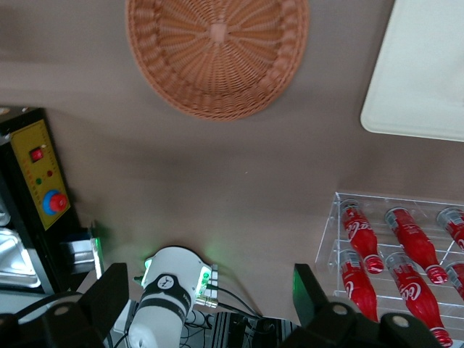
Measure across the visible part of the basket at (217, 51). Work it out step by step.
Real span ≈ 28.1 cm
Edge pixels: (135, 60), (301, 60)
Span in the image = 301 − 135 = 166 px
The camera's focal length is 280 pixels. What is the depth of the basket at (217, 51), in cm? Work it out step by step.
Depth = focal length × real span / span in the image = 280 × 28.1 / 166 = 47.4 cm
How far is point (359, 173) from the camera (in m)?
0.605
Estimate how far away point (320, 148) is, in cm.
58.7
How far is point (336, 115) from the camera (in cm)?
55.1
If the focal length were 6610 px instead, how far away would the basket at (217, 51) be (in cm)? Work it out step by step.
Depth = focal length × real span / span in the image = 6610 × 28.1 / 166 = 1118.9 cm
